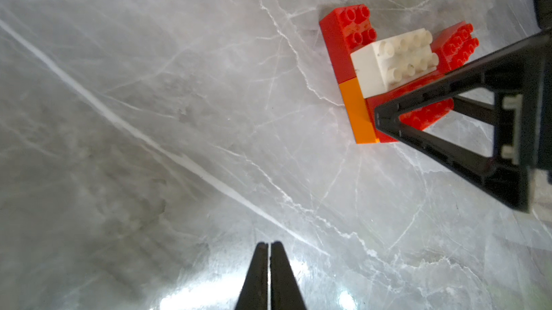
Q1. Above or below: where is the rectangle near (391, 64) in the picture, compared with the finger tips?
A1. above

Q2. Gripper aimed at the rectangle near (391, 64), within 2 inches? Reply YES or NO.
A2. NO

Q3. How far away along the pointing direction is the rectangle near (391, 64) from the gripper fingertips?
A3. 9 centimeters

